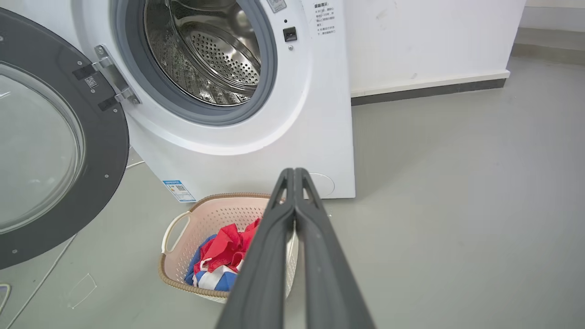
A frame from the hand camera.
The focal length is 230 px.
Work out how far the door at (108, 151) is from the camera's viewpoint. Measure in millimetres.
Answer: 507 mm
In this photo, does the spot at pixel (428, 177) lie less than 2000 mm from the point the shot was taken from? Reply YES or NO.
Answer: YES
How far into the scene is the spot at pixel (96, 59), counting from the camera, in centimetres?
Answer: 48.5 cm
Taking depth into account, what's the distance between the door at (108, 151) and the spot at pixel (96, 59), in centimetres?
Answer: 20.5 cm
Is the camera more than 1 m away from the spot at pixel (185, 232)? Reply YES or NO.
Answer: NO
